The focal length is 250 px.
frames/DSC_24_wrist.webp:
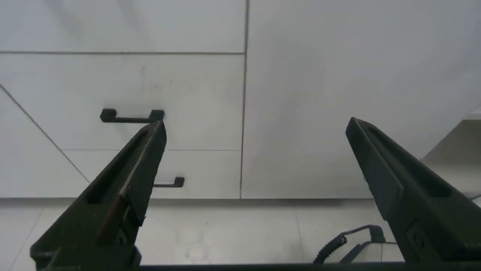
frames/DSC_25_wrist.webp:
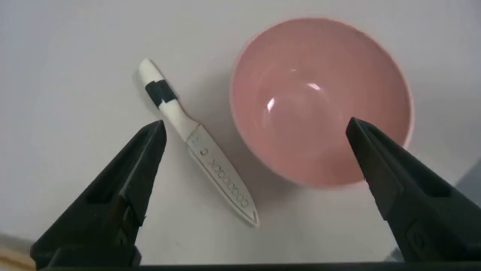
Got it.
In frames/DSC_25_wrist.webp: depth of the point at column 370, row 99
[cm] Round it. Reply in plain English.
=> Relative to the camera, the point at column 370, row 99 sits at a depth of 23 centimetres.
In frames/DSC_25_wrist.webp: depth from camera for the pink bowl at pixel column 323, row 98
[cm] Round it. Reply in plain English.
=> The camera is separated from the pink bowl at pixel column 323, row 98 by 26 centimetres.
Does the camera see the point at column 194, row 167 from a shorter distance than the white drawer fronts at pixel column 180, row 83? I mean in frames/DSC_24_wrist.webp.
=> no
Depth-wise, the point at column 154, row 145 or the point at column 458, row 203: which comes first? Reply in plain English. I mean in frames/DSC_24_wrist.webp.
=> For the point at column 154, row 145 versus the point at column 458, row 203, closer to the camera is the point at column 458, row 203.
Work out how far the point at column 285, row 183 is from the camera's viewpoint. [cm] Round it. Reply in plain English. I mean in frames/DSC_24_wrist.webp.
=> The picture puts the point at column 285, row 183 at a depth of 61 centimetres.
